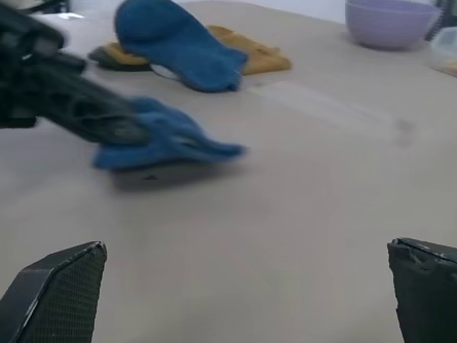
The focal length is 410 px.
Q: How long is the sock at (155, 30) from one end to the other? Reply in plain English.
A: Around 14.4 centimeters long.
Q: please estimate depth for the sock at (155, 30)
Reply in plain English.
A: Depth: 41.7 centimeters.
